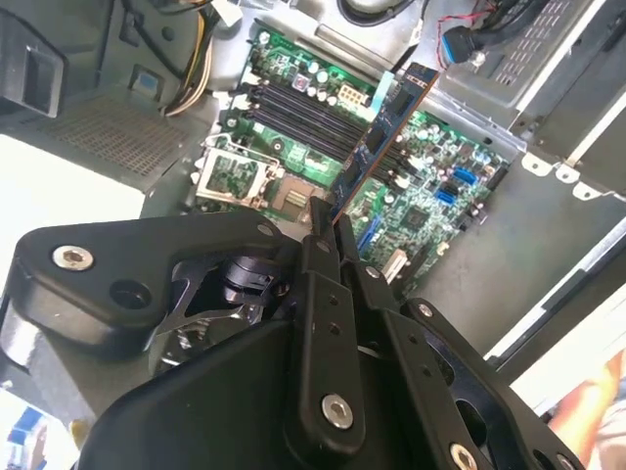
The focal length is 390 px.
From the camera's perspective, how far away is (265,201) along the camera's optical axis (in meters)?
0.361

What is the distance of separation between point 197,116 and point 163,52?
0.055m

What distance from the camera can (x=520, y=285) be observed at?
0.283 metres

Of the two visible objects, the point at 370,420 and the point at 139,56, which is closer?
the point at 370,420

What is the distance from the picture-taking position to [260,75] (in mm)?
306

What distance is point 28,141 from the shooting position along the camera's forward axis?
19.9cm

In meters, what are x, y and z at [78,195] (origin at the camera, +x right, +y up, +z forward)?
(-0.127, 0.021, 0.209)

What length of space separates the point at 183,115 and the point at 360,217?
0.183m

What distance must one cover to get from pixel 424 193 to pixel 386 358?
29.2 centimetres

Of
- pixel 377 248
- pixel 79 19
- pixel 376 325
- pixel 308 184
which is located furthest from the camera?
pixel 377 248

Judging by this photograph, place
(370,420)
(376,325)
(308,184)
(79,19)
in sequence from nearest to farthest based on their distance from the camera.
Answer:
(370,420) < (376,325) < (79,19) < (308,184)

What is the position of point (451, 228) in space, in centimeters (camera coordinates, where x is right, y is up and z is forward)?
(13.5, 0.6, 37.4)

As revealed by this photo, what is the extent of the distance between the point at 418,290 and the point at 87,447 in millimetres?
388

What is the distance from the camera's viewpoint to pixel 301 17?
0.960ft

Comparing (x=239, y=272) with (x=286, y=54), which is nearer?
(x=239, y=272)

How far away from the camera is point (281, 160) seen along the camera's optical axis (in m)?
0.345

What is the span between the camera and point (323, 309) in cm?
8.6

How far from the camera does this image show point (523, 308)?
272 mm

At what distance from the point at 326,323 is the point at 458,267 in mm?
310

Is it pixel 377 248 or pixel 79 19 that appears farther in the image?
pixel 377 248

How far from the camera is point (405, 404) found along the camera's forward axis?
74 mm

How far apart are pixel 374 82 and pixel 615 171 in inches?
7.06

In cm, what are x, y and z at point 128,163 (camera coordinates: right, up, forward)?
(-10.9, 4.2, 22.8)
